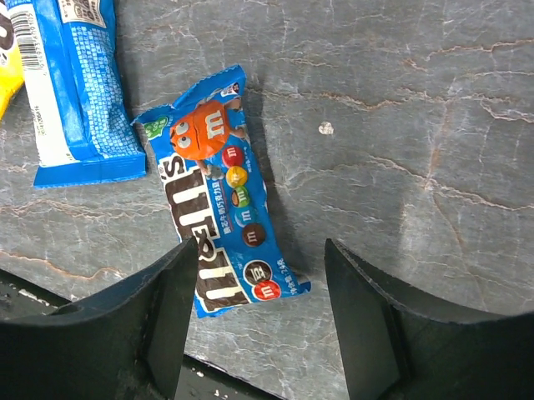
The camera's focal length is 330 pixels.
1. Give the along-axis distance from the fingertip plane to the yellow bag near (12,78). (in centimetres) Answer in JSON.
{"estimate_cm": 10.2}
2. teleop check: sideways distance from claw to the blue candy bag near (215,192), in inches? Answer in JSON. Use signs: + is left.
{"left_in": 0.8}
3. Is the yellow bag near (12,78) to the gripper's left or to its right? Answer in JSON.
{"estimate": "left"}
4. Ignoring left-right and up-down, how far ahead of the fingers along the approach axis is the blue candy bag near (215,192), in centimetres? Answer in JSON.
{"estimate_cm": 2.1}
